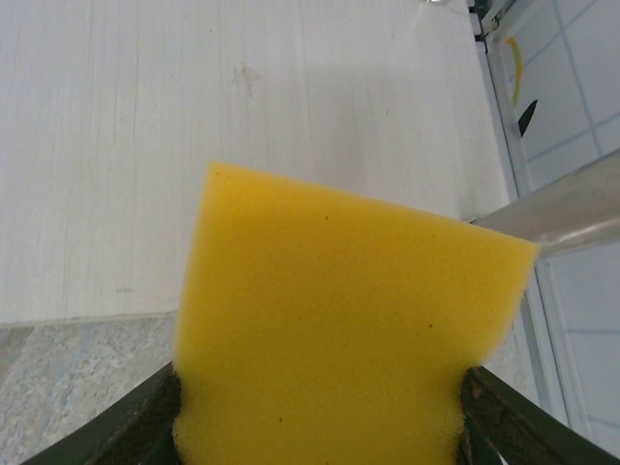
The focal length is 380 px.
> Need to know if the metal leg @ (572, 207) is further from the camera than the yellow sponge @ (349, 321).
Yep.
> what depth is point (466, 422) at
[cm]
Roughly 8.2 centimeters.
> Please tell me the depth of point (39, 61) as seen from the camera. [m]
Roughly 0.165 meters.
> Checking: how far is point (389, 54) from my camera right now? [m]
Roughly 0.202 meters.
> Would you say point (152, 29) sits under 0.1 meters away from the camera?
Nope.
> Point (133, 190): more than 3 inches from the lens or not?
Yep.
